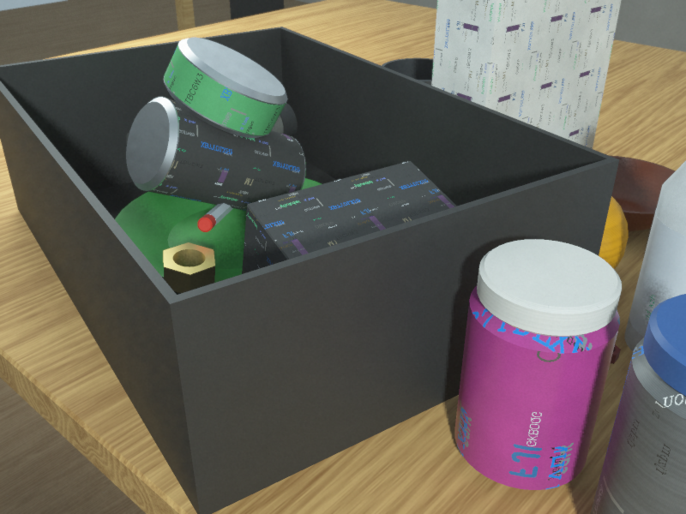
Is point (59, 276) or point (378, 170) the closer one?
point (378, 170)

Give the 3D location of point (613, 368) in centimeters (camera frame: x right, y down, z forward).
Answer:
(16.1, 6.7, 42.6)

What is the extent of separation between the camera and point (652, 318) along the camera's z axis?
0.266 metres

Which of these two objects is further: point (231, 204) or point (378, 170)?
point (231, 204)

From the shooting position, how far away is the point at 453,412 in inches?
15.45

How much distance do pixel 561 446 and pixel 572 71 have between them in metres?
0.374

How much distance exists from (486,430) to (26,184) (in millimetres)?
373

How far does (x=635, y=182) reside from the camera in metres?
0.621

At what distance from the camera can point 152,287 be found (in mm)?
286

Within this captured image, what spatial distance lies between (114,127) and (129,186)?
0.177 feet

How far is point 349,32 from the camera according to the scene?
1155 mm

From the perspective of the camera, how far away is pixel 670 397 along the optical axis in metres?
0.252

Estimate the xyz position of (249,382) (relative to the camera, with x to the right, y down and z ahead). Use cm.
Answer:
(-4.0, 5.5, 31.0)

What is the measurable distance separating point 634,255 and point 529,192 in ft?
0.728

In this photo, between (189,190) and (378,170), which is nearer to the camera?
(378,170)

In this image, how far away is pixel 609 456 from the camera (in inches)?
11.57

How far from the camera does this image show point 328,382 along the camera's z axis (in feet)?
1.112
